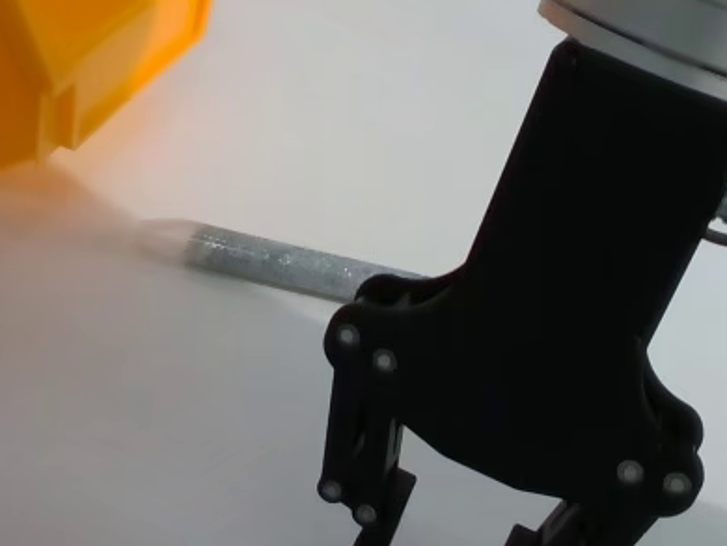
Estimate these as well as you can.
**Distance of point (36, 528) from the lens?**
Its depth is about 28.7 centimeters.

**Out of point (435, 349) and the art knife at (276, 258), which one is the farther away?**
That would be the art knife at (276, 258).

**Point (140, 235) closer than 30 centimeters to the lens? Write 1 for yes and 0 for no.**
0

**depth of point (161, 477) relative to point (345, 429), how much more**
Looks like 6.1 centimeters.

